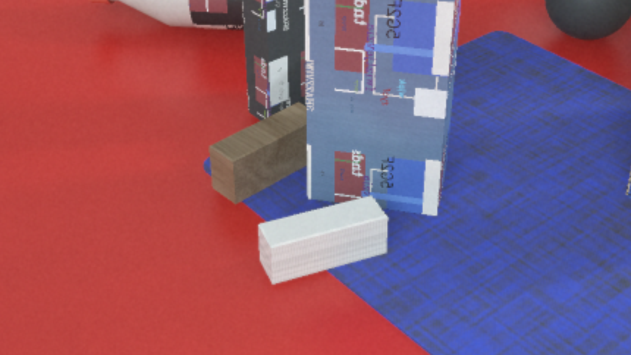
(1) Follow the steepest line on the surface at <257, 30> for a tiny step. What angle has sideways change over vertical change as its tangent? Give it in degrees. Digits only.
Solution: 0
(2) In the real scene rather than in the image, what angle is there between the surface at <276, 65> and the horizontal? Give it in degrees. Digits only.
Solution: 90
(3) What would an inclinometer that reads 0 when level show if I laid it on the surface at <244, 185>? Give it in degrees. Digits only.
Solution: 90
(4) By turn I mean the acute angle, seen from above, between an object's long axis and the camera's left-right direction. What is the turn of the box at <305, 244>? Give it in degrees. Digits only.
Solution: 22
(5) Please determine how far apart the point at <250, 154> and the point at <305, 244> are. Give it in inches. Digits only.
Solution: 2.6
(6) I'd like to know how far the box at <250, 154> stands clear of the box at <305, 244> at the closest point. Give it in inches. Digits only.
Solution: 1.7
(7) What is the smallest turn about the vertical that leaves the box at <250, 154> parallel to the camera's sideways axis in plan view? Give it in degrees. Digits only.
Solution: 43
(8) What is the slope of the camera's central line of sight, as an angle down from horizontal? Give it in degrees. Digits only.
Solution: 37
